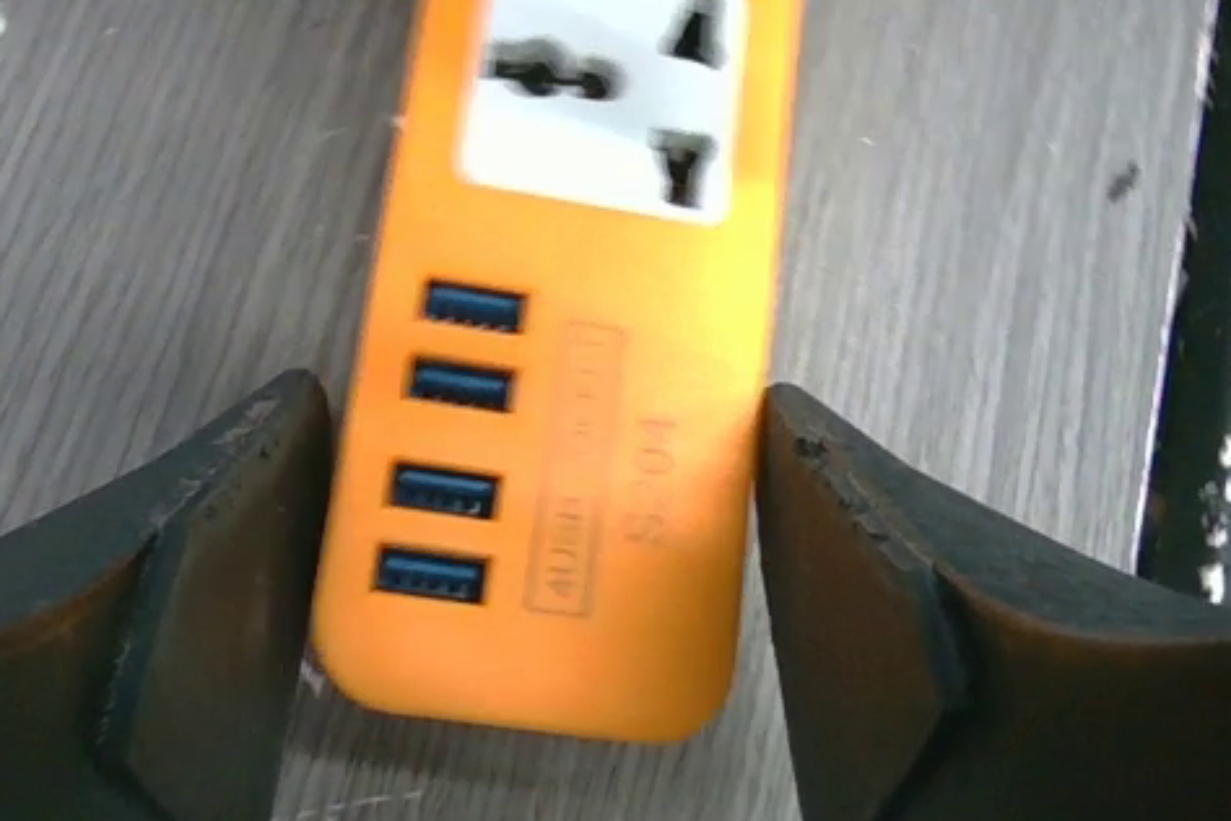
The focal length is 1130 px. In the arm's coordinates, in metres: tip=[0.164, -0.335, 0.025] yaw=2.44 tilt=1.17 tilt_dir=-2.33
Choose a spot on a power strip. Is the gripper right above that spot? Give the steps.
Power strip: at (536, 520)
Going straight down, the gripper lands at: (536, 404)
Offset right in the picture: about -0.002 m
Offset up in the picture: about -0.016 m
Picture right, in the arm's axes = (cos(yaw), sin(yaw)) = (cos(2.44), sin(2.44)) = (-0.764, 0.645)
Picture up, in the arm's axes = (-sin(yaw), cos(yaw)) = (-0.645, -0.764)
Move = offset right * picture right + offset up * picture up = -0.002 * (-0.764, 0.645) + (-0.016) * (-0.645, -0.764) = (0.012, 0.011) m
Target = tip + move = (0.164, -0.335) + (0.012, 0.011) = (0.176, -0.324) m
Distance to move = sqrt(0.012^2 + 0.011^2) = 0.016 m
Lined up (within 0.02 m)? 0.016 < 0.02, so yes
